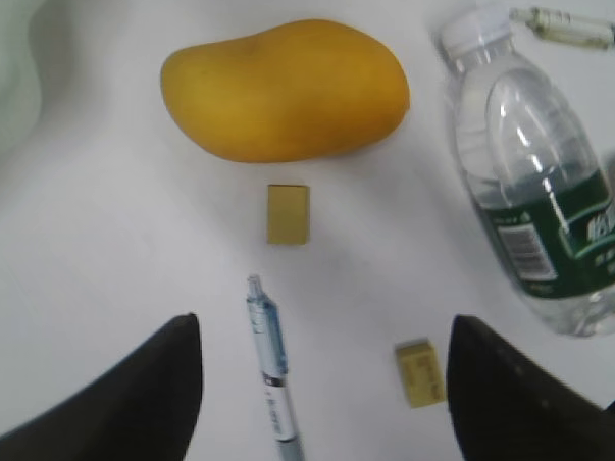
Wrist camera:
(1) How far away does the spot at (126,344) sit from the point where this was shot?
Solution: 28.9 cm
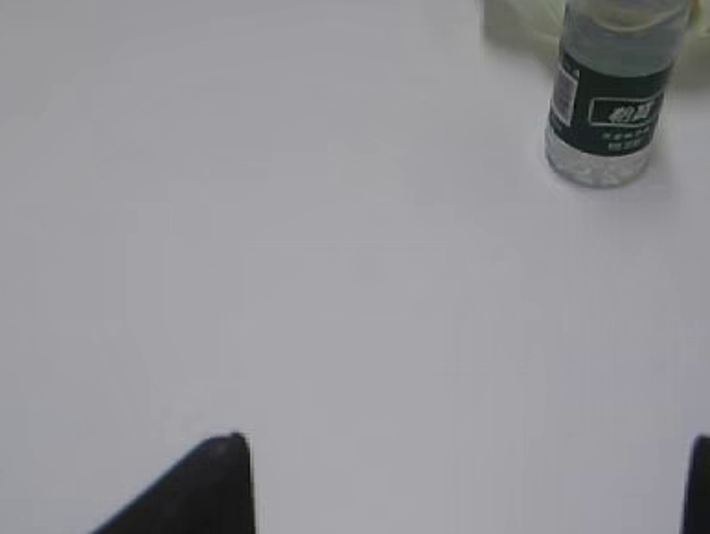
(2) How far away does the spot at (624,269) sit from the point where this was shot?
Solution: 44.9 cm
